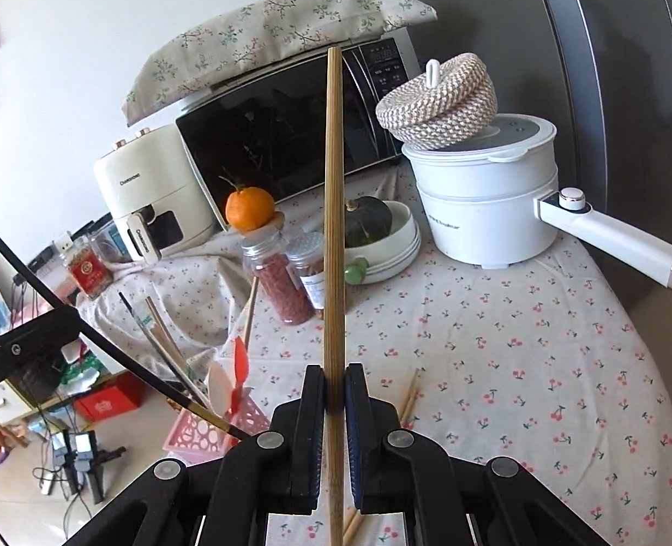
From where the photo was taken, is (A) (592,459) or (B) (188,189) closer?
(A) (592,459)

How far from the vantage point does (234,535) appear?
4.7 cm

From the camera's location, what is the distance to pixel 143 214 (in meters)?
0.632

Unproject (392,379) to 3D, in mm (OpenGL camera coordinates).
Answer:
(65, -122, -367)

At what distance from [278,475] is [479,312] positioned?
0.386m

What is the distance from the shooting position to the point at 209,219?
74.1 cm

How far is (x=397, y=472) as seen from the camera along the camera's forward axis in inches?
2.78

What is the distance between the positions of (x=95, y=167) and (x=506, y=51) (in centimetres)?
89.3

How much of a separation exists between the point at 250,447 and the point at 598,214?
1.355 feet

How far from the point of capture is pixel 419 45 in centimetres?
58.2

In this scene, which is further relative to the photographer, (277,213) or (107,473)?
(107,473)

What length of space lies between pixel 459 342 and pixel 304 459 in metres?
0.342

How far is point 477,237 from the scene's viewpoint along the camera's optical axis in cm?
42.8

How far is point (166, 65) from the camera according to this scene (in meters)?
0.454

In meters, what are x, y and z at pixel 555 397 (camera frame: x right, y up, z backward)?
(0.217, -0.121, -0.265)

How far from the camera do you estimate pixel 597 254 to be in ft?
1.561

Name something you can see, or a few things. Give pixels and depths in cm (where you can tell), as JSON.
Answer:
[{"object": "pink holder", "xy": [202, 429], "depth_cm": 29.9}, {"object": "bamboo chopstick", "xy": [334, 233], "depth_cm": 13.0}, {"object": "black chopstick", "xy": [11, 253]}]

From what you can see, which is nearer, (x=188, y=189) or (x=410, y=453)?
(x=410, y=453)
